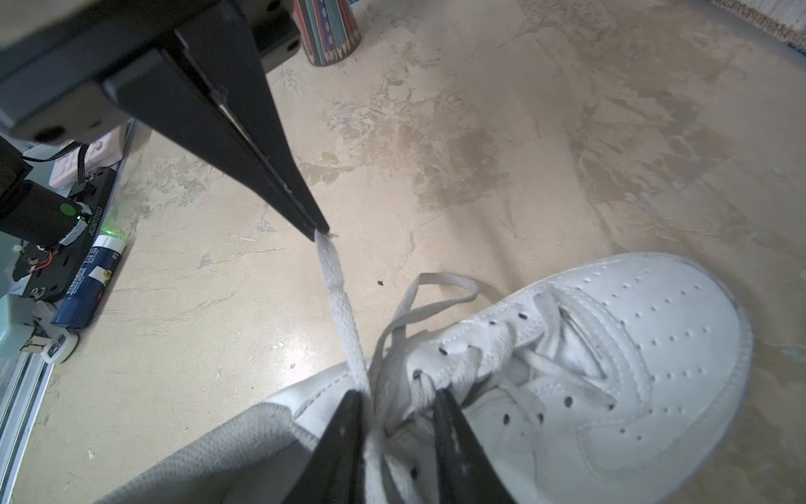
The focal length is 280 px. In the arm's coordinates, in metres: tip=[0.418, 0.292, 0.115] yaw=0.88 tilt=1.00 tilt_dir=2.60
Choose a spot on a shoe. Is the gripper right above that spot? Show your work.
Shoe: pixel (594, 375)
Where the gripper would land: (395, 410)
Offset right in the picture: about 0.075 m
Offset up in the picture: about 0.011 m
Picture right, in the arm's axes = (cos(yaw), sin(yaw)) = (cos(0.88), sin(0.88)) = (0.637, 0.771)
Picture up, in the arm's axes = (-sin(yaw), cos(yaw)) = (-0.771, 0.637)
Move = offset right * picture right + offset up * picture up = 0.075 * (0.637, 0.771) + 0.011 * (-0.771, 0.637) = (0.039, 0.065) m
Goal = tip + move = (0.418, 0.292) + (0.039, 0.065) = (0.457, 0.357) m
Distance to move = sqrt(0.039^2 + 0.065^2) = 0.076 m
Lined up (within 0.02 m)? 0.076 >= 0.02, so no
